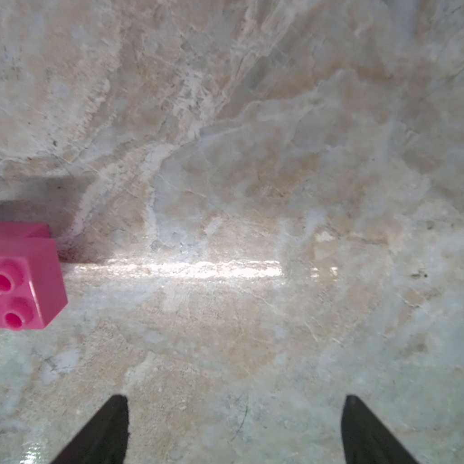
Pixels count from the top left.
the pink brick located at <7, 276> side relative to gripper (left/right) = left
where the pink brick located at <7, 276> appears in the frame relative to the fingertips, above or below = above
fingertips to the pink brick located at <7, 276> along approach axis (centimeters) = 3.4
